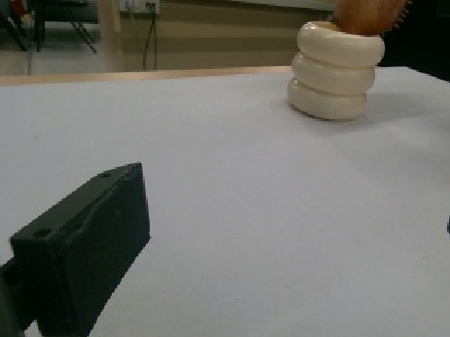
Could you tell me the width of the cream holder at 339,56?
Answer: 96 mm
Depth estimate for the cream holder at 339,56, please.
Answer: 330 mm
